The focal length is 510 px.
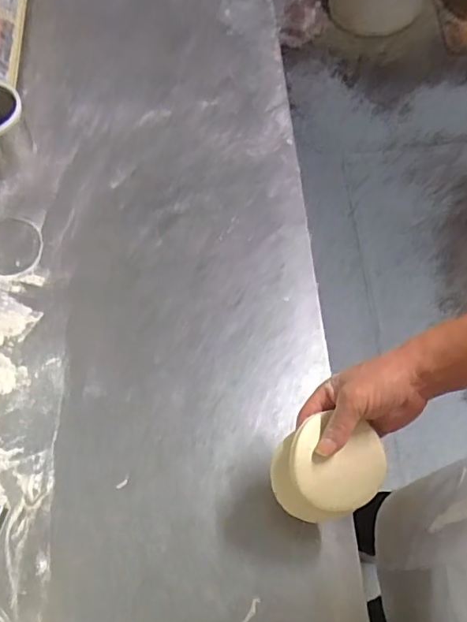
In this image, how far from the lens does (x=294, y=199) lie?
876 mm

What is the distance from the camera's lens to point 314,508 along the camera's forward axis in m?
0.497

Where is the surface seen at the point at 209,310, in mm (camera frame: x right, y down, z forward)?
(-36, 12, 757)

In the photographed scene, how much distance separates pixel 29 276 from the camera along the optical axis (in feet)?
2.578

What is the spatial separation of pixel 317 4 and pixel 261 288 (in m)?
1.916

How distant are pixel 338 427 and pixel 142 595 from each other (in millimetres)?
292

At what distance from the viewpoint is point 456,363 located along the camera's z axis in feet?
1.609

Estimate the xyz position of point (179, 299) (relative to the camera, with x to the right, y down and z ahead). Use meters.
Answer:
(-0.079, -0.002, 0.766)

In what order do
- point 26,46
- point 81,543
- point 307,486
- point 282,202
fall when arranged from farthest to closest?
point 26,46, point 282,202, point 81,543, point 307,486

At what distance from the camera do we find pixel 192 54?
1051 mm

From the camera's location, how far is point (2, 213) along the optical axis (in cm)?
86.7

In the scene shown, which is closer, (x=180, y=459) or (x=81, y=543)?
(x=81, y=543)

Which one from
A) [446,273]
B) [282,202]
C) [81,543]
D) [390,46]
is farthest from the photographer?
[390,46]

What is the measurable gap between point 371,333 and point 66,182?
1165 mm

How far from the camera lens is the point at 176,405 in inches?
26.67

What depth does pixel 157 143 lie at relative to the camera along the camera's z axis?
94.6 centimetres

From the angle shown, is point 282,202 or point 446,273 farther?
point 446,273

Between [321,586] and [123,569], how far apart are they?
0.772 ft

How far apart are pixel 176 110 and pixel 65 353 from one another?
475 millimetres

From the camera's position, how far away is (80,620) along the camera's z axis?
1.647ft

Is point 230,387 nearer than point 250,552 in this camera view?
No

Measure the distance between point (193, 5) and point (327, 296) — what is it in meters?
0.936

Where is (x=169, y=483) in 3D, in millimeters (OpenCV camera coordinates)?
(-80, 221, 611)
